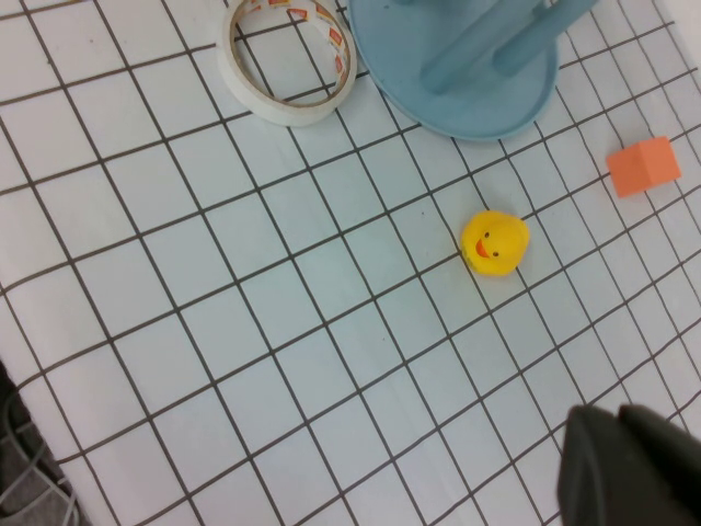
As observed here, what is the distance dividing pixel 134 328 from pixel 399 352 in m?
0.171

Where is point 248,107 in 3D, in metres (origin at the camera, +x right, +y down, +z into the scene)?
(-0.060, -0.105, 0.430)

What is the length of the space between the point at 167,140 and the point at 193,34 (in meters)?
0.075

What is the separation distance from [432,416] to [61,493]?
2.639 feet

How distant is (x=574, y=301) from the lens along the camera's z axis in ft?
1.691

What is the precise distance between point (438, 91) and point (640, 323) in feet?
0.819

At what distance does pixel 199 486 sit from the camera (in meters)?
0.375

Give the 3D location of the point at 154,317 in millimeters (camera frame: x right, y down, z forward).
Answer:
(-107, 27, 382)

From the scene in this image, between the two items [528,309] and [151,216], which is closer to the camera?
[151,216]

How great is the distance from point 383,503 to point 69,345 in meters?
0.211

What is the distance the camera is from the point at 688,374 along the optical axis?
21.76 inches

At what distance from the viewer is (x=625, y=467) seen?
0.298 feet

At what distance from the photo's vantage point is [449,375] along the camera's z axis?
1.495 ft

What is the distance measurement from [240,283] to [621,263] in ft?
1.058

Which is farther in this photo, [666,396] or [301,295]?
[666,396]

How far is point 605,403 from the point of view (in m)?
0.509

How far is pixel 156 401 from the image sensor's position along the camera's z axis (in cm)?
37.3

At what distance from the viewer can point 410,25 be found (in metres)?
0.497

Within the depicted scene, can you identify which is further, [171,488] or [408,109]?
[408,109]

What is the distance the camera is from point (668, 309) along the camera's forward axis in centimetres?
55.7

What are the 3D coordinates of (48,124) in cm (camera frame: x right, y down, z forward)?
(-16.6, -8.3, 37.8)
